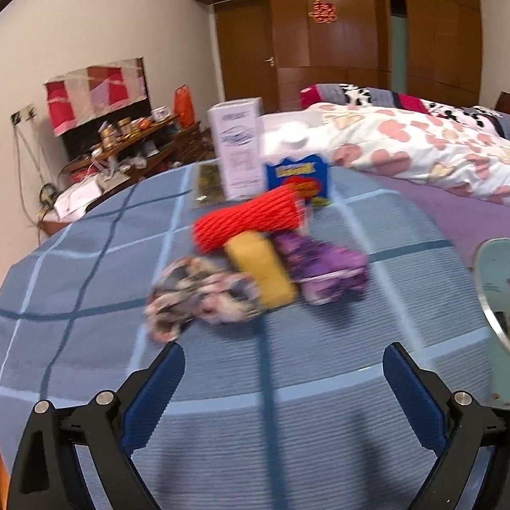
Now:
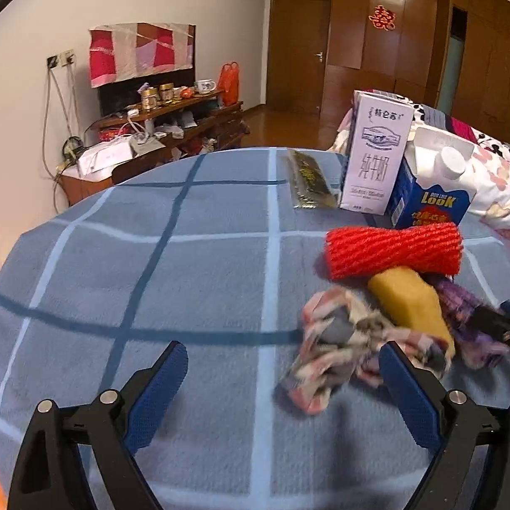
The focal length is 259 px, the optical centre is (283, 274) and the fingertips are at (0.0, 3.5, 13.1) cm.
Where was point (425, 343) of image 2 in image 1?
[232, 281]
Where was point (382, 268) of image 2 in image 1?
[230, 236]
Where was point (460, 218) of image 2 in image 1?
[326, 179]
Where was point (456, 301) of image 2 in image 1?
[289, 248]
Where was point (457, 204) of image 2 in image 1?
[317, 168]
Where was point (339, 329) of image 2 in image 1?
[171, 280]
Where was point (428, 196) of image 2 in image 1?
[282, 170]
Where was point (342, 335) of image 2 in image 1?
[172, 284]
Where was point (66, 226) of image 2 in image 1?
[40, 256]
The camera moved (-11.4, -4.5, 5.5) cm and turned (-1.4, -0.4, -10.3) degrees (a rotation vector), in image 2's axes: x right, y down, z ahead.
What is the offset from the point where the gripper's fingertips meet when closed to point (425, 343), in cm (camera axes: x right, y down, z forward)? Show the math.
In image 1: (232, 281)
Lens distortion: too large to triangulate
Depth ≈ 12.6 cm
Right of the camera ≈ 8.0 cm
Down from the camera ≈ 3.9 cm
From the fingertips = (right, down, depth) − fingertips = (8.0, 3.9, 12.6) − (0.0, 3.5, 13.1) = (8.0, 0.4, -0.5) cm
Is that point where the fingertips would close? no
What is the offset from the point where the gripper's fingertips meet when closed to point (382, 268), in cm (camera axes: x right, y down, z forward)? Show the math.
In image 1: (230, 236)
Lens distortion: small
With the camera's turn undone = (230, 236) rotated by (1.4, 0.4, 10.3) degrees = (240, 221)
Disparity in x = 240 − 382 = -142 px
Pixels from centre = 240 − 283 = -43 px
Depth = (focal length × move right − pixels from centre × move ahead) / disparity = (259 × (-11.4) − (-43) × 5.5) / (-142) = (-2952.6 − (-236.5)) / (-142) = -2716.1 / (-142) = 19.1 cm
Right of the camera ≈ 7.7 cm
Down from the camera ≈ -0.5 cm
From the fingertips = (right, down, depth) − fingertips = (7.7, -0.5, 19.1) − (0.0, 3.5, 13.1) = (7.7, -4.0, 6.0) cm
Is that point where the fingertips would close? no
